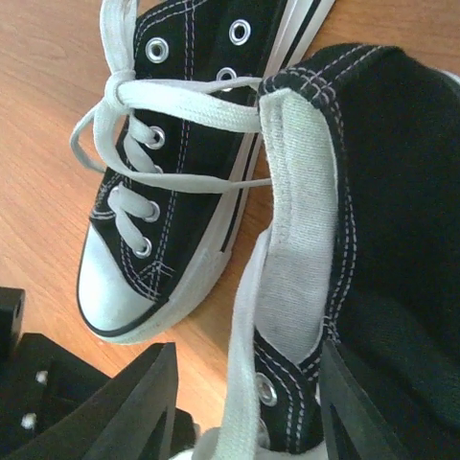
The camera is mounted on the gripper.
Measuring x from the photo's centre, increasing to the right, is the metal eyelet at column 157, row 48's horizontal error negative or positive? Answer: negative
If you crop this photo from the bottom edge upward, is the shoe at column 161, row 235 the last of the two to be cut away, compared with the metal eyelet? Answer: no
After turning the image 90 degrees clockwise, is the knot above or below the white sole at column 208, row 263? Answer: above
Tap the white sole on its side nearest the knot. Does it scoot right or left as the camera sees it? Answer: right
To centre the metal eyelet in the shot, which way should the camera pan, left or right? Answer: left
